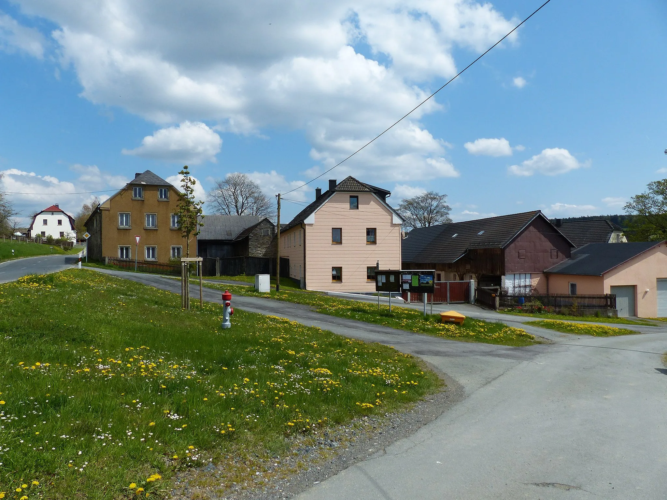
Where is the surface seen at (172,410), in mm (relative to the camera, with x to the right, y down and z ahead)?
(-2085, 2081, 5918)

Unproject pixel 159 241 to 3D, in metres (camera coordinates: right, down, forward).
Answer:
(-18.17, -0.87, 47.53)

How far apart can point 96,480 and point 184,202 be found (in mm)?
14324

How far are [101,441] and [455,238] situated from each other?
1743 inches

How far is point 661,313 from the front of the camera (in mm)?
37312

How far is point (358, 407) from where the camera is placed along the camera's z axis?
7566 millimetres

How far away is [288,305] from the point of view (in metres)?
24.8

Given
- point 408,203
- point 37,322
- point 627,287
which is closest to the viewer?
point 37,322

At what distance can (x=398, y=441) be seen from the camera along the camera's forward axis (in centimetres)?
642

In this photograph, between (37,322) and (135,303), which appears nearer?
(37,322)

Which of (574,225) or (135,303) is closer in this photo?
(135,303)

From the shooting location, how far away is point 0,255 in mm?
45031

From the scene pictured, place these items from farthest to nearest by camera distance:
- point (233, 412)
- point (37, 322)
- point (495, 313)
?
point (495, 313) → point (37, 322) → point (233, 412)

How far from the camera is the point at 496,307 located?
3284cm

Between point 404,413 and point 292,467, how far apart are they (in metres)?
2.99

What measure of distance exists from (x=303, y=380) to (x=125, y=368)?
9.95 ft

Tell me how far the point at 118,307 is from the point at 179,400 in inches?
328

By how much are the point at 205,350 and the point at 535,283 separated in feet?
120

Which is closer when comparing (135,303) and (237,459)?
(237,459)

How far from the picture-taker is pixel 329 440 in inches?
246

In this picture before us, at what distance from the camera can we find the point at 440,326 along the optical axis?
19562 mm

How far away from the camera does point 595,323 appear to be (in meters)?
28.8

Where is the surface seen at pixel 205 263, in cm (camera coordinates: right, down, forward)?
(-1331, 141, 4762)
